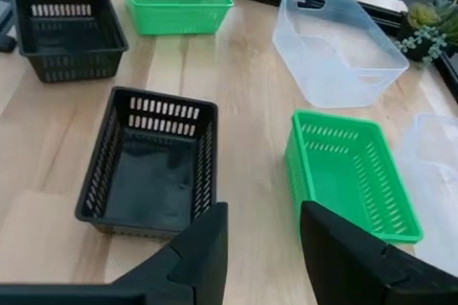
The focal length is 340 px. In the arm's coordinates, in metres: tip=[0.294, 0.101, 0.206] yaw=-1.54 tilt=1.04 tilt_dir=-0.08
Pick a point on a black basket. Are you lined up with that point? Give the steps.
Black basket: pixel (72, 43)
Going straight down, the gripper lands: below the picture
Offset right in the picture ≈ -0.186 m
Offset up in the picture ≈ 0.339 m
Picture right, in the arm's axes = (cos(yaw), sin(yaw)) = (cos(-1.54), sin(-1.54)) = (0.031, -1.000)
Picture up, in the arm's axes = (-sin(yaw), cos(yaw)) = (1.000, 0.031)
Move = offset right × picture right + offset up × picture up = -0.186 × (0.031, -1.000) + 0.339 × (1.000, 0.031) = (0.333, 0.197) m
Goal = tip + move = (0.294, 0.101) + (0.333, 0.197) = (0.627, 0.298) m
Distance to move = √(0.333² + 0.197²) = 0.387 m
Lined up (within 0.02 m)? 0.387 ≥ 0.02, so no
